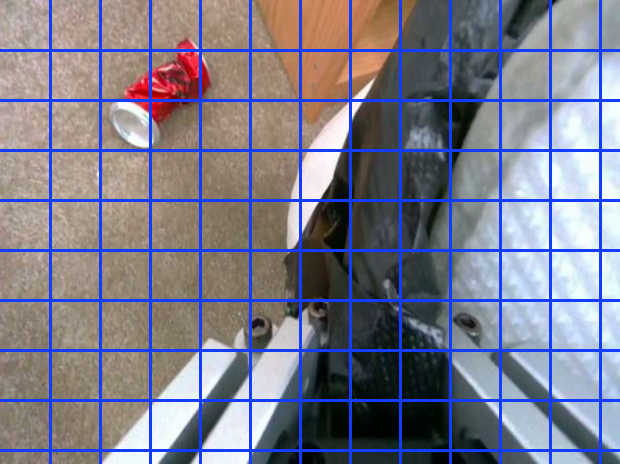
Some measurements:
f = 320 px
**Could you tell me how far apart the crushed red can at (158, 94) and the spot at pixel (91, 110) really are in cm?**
8.2

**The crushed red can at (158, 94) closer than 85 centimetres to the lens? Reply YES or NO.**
YES

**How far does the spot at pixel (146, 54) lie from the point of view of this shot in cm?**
41.1

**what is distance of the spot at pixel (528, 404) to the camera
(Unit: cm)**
6.8

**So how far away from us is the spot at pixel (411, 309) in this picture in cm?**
7.9

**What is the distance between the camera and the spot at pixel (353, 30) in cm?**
36.6

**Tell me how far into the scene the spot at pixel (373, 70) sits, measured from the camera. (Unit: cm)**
47.2

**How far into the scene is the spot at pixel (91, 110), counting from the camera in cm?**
36.8

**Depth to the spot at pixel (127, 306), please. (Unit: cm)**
33.8

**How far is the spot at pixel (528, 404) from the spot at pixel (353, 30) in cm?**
36.2

